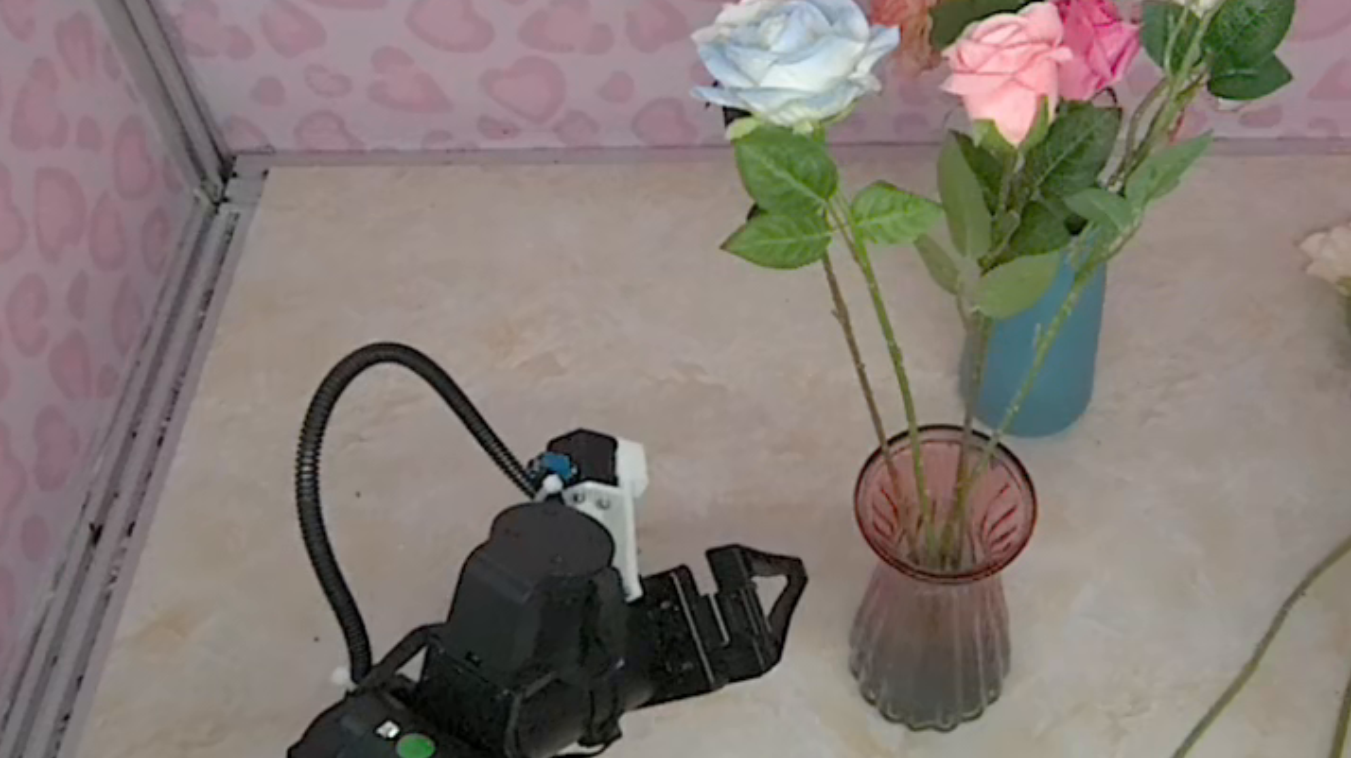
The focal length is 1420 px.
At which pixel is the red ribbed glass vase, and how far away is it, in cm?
(941, 513), 82.3 cm
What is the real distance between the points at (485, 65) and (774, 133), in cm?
61.6
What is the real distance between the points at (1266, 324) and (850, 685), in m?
0.45
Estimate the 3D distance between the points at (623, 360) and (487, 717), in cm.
49.8
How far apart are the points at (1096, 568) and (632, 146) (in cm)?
55.6
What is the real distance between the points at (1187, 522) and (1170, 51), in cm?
43.2
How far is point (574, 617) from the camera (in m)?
0.63
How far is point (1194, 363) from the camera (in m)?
1.09
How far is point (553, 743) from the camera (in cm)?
66.1
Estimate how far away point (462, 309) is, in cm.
113.0
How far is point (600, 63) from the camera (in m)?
1.20
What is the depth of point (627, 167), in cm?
124.3
